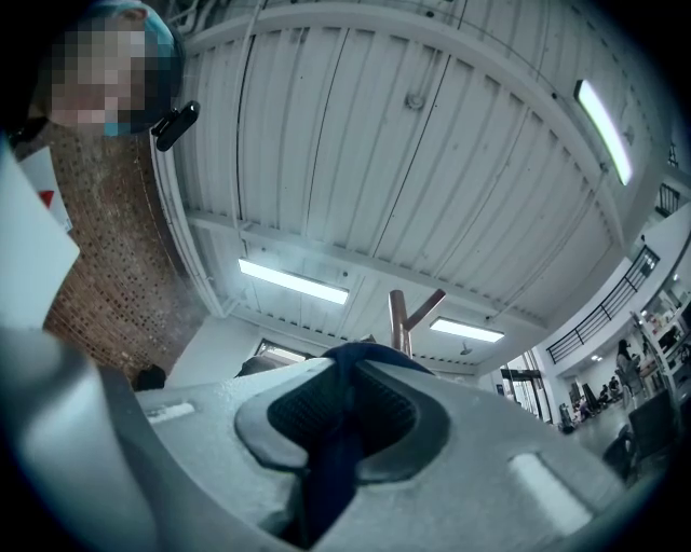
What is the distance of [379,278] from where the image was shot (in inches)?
60.79

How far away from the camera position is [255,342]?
257.9cm

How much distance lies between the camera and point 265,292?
2.369m

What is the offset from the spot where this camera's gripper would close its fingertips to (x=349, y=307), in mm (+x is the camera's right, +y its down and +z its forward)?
(16, 352, 2130)

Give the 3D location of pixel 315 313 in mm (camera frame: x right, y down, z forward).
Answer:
(-509, 537, 2471)

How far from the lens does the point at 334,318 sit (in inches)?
97.25

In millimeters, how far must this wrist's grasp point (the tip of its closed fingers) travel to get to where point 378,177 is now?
1367

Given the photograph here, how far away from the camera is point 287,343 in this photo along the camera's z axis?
8.982ft

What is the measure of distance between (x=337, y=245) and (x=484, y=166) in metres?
1.474

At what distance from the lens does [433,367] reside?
2832 mm

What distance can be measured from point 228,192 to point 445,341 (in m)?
3.693

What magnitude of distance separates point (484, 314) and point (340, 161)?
253.7 cm

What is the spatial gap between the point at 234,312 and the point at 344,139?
3177 mm

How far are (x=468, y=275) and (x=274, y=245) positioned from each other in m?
2.063

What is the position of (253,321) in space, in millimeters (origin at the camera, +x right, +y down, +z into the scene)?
(-1736, 785, 2670)

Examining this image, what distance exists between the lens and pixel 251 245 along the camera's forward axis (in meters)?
1.802

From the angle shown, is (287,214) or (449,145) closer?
(449,145)

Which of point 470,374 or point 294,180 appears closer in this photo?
point 294,180

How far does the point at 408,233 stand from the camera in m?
1.403

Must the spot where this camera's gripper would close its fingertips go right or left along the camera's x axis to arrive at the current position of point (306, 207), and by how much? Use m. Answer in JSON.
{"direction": "left", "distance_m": 0.384}

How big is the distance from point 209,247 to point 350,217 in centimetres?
212.4

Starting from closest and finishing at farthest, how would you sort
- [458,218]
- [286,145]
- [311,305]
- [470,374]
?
[286,145]
[458,218]
[311,305]
[470,374]

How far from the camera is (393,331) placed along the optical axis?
267 mm

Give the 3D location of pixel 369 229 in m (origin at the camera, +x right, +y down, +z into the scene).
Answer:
(0.194, -0.456, 1.448)

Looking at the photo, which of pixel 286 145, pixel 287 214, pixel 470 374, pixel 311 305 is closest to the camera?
pixel 286 145

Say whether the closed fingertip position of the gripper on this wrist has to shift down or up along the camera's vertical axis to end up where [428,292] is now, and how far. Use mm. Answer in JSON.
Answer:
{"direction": "down", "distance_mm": 89}

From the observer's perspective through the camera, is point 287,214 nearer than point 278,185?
No
